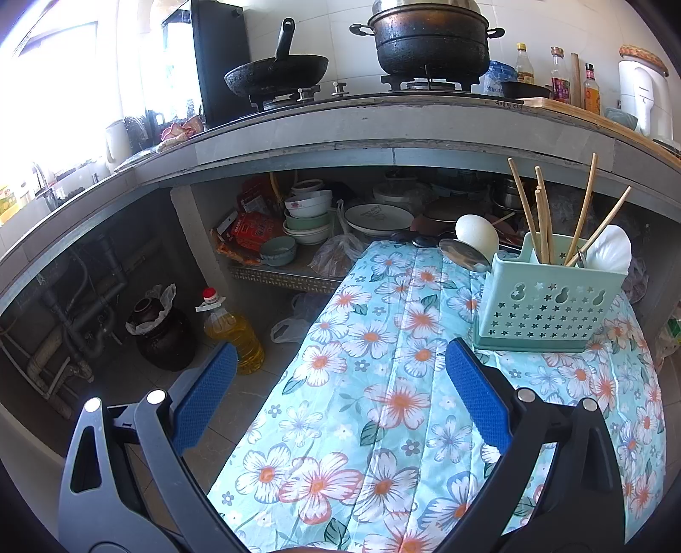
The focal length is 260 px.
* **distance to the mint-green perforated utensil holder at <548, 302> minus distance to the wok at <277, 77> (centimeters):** -28
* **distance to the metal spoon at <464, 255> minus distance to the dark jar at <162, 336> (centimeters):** -53
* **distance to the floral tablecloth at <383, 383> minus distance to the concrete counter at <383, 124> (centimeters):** -6
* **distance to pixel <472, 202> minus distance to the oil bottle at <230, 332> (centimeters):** -12
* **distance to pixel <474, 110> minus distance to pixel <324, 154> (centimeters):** -16
